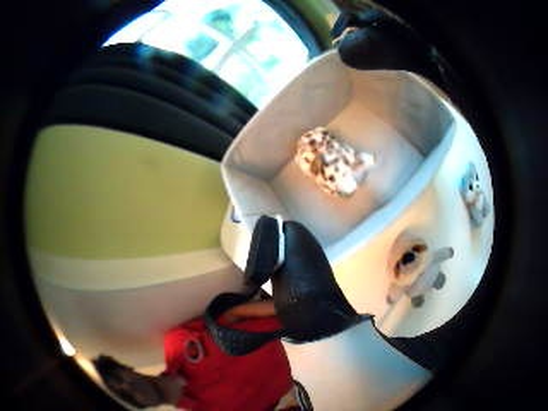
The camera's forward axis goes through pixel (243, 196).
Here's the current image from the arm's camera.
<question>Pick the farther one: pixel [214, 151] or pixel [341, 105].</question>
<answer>pixel [214, 151]</answer>
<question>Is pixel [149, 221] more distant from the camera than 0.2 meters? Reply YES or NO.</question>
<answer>YES</answer>
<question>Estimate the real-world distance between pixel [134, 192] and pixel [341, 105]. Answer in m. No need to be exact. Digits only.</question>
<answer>0.57</answer>
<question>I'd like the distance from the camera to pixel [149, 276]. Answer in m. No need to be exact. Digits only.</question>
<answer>0.28</answer>
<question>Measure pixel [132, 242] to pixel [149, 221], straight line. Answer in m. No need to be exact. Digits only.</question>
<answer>0.09</answer>
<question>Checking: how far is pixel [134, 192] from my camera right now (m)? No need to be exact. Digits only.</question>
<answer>0.30</answer>
